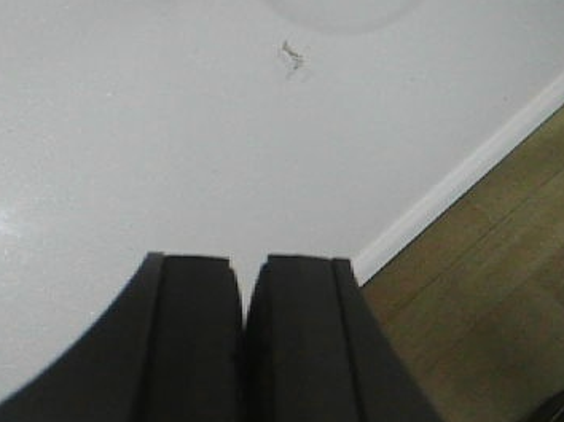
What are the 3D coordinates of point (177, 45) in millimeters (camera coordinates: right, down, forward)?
(-51, -81, 376)

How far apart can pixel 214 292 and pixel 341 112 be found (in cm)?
25.7

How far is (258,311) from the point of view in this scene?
108 millimetres

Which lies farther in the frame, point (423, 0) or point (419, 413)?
point (423, 0)

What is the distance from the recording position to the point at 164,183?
34.7 centimetres

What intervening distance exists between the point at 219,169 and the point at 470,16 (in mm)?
142

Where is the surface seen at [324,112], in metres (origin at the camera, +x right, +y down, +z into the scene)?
(0.019, -0.045, 0.356)

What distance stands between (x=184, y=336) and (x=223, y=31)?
299mm

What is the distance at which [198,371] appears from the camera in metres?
0.090

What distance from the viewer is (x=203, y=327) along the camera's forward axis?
0.099 meters

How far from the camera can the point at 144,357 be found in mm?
90

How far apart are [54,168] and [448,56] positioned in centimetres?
18.9

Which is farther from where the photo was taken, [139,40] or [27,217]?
[139,40]

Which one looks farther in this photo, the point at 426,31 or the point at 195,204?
the point at 426,31

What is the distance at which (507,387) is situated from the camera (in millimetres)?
1070

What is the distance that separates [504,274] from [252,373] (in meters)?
1.082

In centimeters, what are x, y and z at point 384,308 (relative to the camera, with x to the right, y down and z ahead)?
(14.3, 13.5, 112.1)

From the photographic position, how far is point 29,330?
326 mm

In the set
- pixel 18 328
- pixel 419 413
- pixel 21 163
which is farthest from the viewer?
pixel 21 163

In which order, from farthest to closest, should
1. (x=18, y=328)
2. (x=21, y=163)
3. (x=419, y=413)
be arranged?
(x=21, y=163) > (x=18, y=328) > (x=419, y=413)

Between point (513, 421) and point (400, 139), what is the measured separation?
804mm

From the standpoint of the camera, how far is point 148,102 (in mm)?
364

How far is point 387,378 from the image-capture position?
0.294ft
